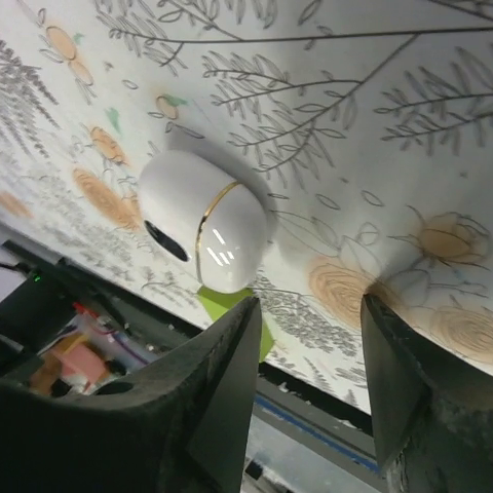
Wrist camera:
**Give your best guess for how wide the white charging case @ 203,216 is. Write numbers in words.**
five centimetres

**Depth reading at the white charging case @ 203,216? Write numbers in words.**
thirteen centimetres

